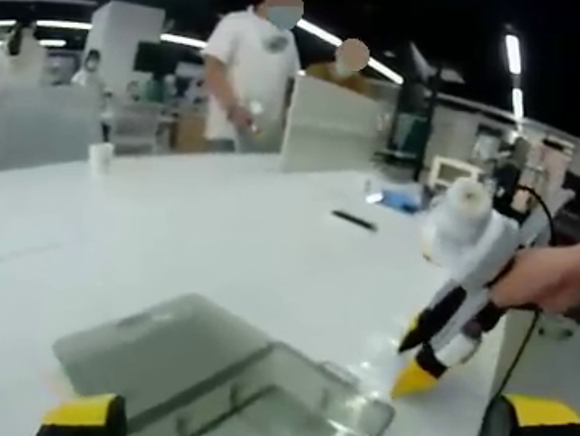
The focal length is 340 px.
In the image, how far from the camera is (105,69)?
4.17 m

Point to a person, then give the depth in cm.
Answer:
[253, 57], 153.0 cm

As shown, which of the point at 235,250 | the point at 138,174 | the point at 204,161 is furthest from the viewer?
the point at 204,161

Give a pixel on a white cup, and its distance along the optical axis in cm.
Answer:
[102,155], 81.6 cm

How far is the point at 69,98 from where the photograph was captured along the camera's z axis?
1018 mm

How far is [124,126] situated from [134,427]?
2.90m

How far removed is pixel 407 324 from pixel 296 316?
152mm

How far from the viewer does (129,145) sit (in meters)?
2.66

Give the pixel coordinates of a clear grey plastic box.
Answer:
[238,433]

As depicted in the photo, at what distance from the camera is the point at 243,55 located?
1.52 metres

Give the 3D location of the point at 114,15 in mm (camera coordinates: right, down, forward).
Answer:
(-2619, -3082, 3955)

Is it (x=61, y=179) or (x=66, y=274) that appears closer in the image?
(x=66, y=274)

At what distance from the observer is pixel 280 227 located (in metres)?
0.68

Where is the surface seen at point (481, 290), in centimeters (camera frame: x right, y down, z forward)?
(15.7, 5.6, 24.5)

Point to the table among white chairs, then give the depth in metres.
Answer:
(37, 121), 0.934 metres

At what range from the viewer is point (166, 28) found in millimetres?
4675

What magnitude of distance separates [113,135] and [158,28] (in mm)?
3062

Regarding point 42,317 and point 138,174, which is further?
point 138,174

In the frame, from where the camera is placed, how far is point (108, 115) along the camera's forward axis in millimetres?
2472

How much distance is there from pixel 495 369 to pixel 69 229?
2.204 ft

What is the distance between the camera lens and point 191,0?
4422 mm
